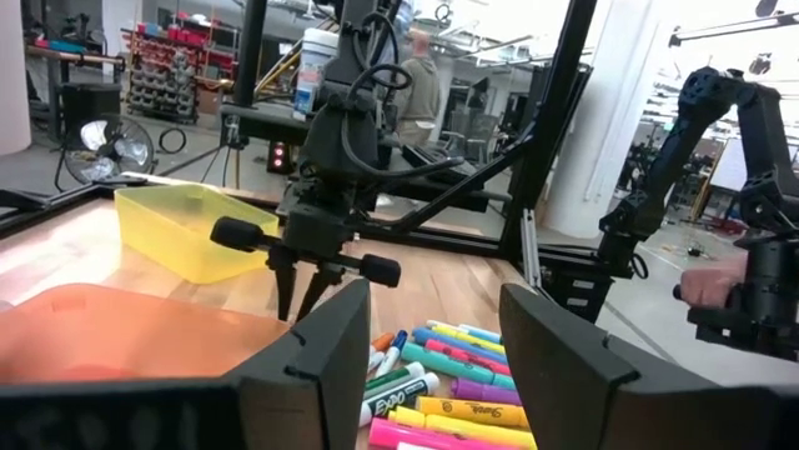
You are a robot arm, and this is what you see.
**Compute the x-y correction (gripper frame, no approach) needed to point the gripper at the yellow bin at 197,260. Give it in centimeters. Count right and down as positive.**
-25, 14

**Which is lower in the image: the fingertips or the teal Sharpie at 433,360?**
the teal Sharpie at 433,360

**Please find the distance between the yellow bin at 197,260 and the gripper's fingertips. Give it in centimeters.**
44

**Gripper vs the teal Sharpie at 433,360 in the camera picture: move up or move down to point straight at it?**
down

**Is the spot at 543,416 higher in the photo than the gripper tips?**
no

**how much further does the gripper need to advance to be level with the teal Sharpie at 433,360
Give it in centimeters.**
24

